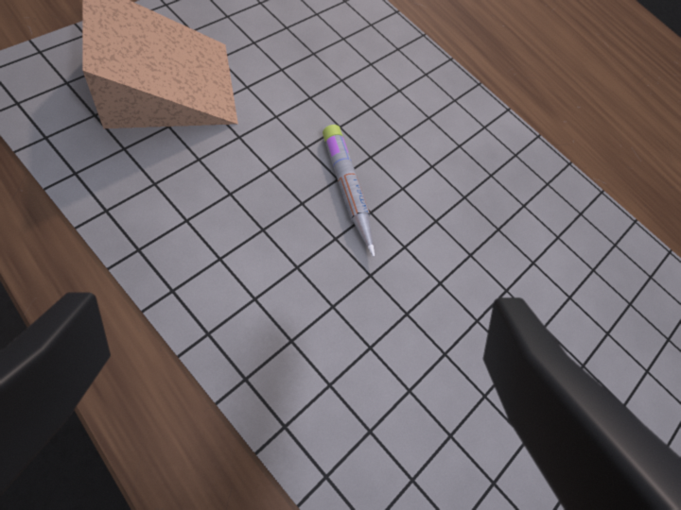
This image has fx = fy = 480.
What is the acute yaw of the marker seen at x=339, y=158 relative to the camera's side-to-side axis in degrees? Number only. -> 74
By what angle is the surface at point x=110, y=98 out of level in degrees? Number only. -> 90
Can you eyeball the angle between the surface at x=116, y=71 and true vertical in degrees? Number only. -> 60
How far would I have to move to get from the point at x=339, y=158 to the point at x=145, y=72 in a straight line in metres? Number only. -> 0.13
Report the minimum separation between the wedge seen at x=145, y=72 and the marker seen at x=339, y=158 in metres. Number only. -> 0.06
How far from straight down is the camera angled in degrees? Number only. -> 28
